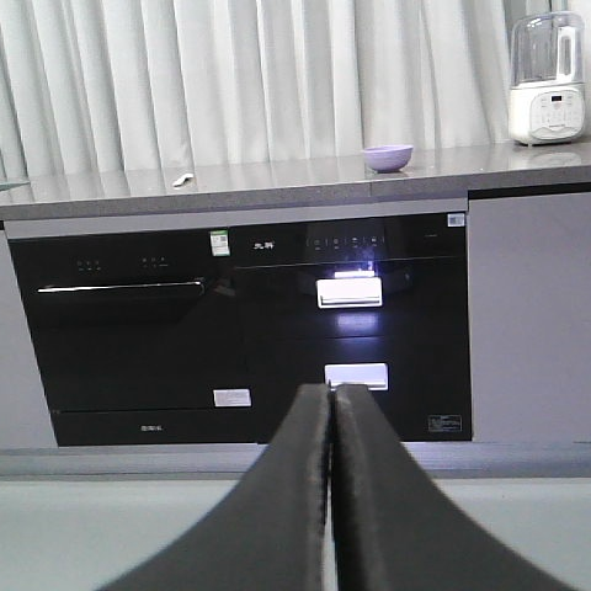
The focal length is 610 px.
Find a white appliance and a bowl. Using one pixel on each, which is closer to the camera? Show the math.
White appliance: pixel (547, 62), depth ≈ 179.8 cm
Bowl: pixel (385, 159), depth ≈ 149.8 cm
Compare the depths: 149.8 < 179.8
Answer: bowl
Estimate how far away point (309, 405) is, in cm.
10.4
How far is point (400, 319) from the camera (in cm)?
154.3
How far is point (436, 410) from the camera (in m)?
1.612
